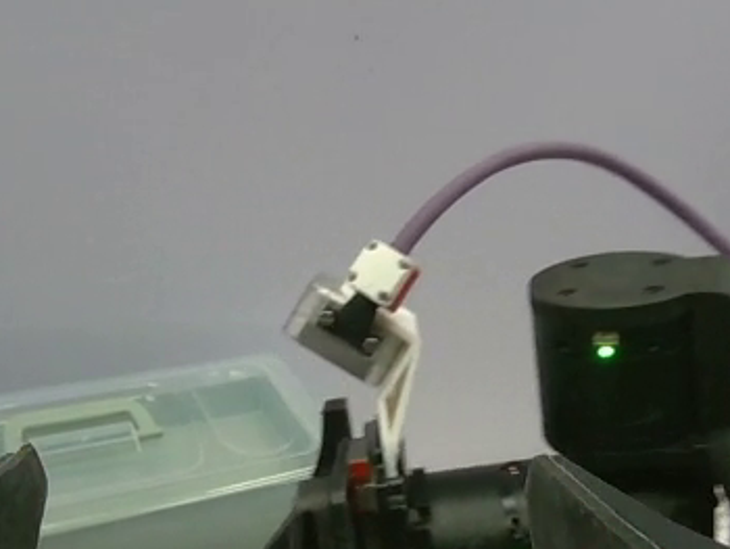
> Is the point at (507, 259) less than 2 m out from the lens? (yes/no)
Yes.
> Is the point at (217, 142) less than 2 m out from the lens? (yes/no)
Yes.
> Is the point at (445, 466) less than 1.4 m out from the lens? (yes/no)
Yes.
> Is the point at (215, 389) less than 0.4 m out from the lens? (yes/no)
No.
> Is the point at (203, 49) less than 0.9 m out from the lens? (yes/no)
Yes.
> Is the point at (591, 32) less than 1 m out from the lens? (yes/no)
Yes.
